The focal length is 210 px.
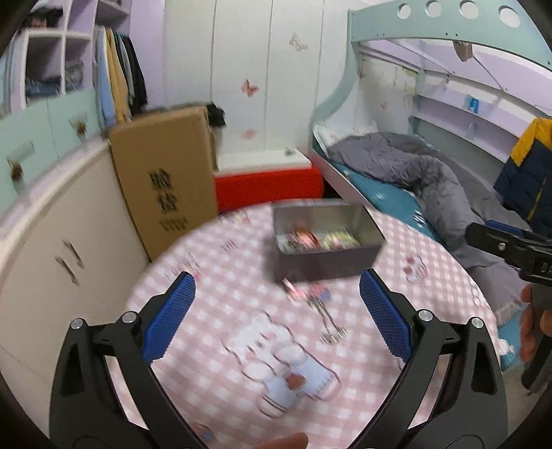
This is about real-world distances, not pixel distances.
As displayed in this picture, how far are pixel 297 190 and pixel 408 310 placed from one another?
1.442m

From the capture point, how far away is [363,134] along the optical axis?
1.616 m

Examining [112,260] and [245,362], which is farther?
[112,260]

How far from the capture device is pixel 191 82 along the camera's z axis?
1175mm

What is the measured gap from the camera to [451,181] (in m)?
0.773

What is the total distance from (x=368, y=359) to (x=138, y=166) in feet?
3.225

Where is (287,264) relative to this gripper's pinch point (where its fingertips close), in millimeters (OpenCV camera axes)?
(12, 26, 118)

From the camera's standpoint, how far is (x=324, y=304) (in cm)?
25.1

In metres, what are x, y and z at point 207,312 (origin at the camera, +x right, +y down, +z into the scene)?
(-0.087, 0.122, 0.233)

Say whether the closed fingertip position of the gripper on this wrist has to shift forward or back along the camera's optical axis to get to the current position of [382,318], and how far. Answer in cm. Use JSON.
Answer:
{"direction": "back", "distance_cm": 5.1}

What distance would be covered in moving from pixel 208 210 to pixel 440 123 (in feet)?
6.640

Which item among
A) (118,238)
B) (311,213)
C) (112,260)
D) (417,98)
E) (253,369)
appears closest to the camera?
(253,369)

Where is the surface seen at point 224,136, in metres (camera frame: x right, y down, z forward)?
(-0.394, -0.570, 1.483)

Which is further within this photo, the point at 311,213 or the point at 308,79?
the point at 308,79

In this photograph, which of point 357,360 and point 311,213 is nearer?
point 357,360

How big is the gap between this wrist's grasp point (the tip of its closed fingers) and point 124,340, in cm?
9.7

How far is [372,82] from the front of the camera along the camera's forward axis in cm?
145.7

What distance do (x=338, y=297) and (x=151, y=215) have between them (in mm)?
962

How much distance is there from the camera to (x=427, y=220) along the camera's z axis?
85.7 cm

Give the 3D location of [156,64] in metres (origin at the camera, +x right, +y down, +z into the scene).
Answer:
(-0.792, -0.969, 0.963)

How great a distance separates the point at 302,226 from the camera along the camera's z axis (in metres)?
0.335

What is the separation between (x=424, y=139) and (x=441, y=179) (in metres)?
1.236

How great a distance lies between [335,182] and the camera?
1.370 metres

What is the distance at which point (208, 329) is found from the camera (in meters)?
0.215

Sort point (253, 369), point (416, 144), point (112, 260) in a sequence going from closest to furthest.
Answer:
point (253, 369) < point (112, 260) < point (416, 144)

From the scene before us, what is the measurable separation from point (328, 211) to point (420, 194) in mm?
999

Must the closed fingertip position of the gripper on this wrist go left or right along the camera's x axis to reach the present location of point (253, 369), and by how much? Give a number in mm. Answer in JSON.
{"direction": "left", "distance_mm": 25}
